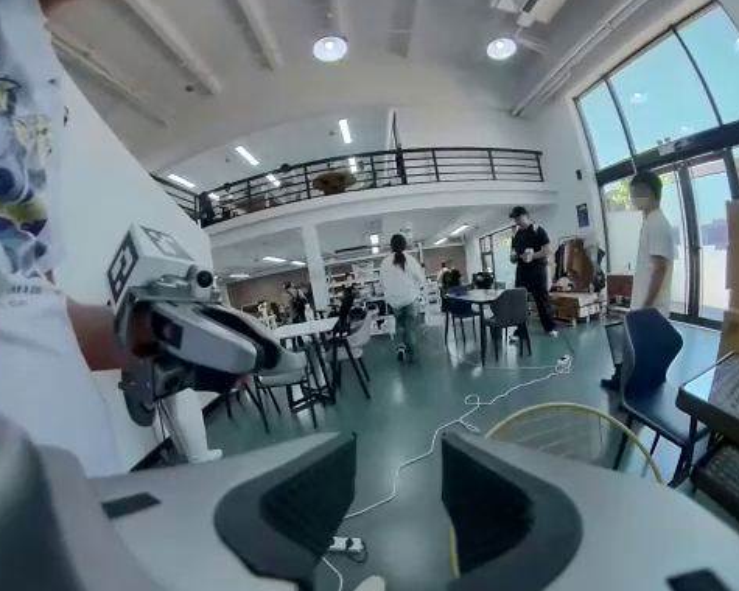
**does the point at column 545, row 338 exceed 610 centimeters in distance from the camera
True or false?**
false

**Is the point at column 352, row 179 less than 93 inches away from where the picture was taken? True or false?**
false

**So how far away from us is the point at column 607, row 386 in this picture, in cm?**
129.5 centimeters

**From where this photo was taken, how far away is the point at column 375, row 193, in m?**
4.595 meters

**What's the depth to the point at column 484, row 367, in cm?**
231.7 centimeters

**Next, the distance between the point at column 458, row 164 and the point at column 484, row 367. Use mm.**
4469 millimeters

